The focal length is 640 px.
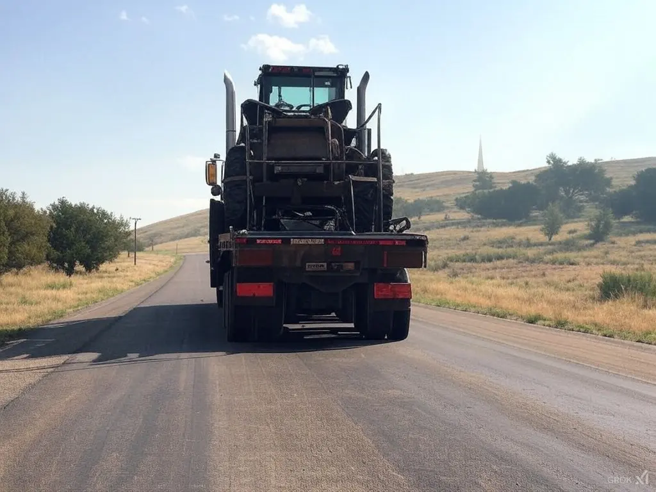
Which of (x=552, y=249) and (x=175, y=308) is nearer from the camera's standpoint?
(x=175, y=308)

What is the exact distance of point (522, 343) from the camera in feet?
35.4

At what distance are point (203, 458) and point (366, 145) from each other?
8.33 metres

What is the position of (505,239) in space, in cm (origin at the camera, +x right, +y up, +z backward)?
(1667, 63, -6059)

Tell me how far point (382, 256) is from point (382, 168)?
6.42ft

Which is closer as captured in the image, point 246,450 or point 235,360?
point 246,450

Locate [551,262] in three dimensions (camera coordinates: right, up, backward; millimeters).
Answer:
(15021, -1139, -43188)

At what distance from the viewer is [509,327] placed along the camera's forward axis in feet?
43.7

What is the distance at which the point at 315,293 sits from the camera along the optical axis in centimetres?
1020

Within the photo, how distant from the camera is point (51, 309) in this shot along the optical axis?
17406mm

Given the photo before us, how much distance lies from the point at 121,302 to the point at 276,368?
13.9 metres

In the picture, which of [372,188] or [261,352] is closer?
[261,352]

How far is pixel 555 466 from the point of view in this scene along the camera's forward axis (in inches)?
179

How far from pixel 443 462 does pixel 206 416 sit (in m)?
2.32

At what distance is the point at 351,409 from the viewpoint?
241 inches

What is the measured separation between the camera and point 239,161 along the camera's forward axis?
36.1ft

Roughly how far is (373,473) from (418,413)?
161 centimetres

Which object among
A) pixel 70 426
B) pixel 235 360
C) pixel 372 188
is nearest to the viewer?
pixel 70 426

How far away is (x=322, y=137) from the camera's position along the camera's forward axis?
435 inches

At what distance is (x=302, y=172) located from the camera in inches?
425

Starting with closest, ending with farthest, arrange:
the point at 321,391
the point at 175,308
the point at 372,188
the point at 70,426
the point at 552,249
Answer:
1. the point at 70,426
2. the point at 321,391
3. the point at 372,188
4. the point at 175,308
5. the point at 552,249

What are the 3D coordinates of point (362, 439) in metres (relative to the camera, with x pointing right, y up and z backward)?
(0.28, -1.56, -5.17)

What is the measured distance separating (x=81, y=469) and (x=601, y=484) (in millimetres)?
3552
